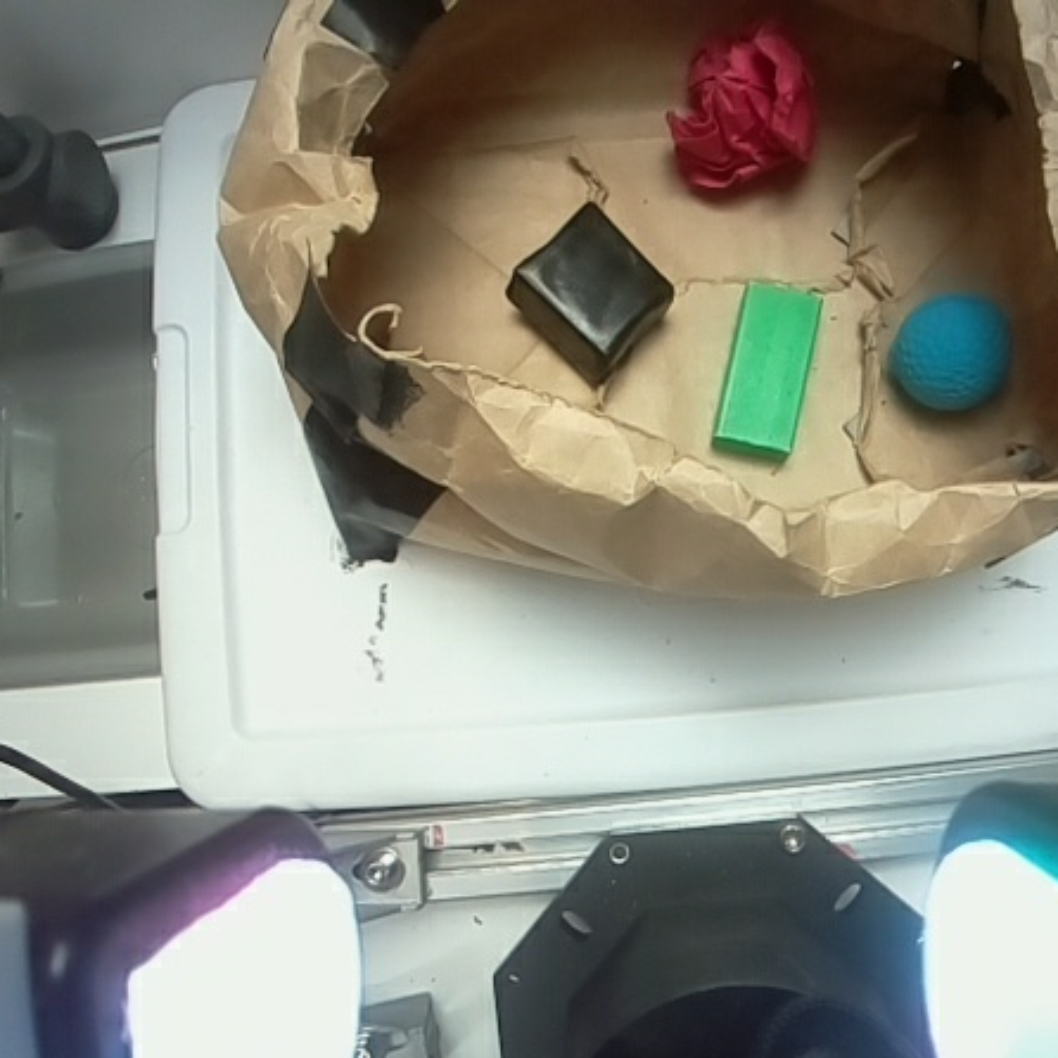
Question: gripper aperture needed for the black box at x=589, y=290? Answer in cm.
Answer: 5 cm

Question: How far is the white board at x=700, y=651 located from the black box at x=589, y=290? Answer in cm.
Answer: 14 cm

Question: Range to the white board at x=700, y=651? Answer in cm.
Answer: 30 cm

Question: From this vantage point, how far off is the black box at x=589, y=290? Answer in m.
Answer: 0.28 m

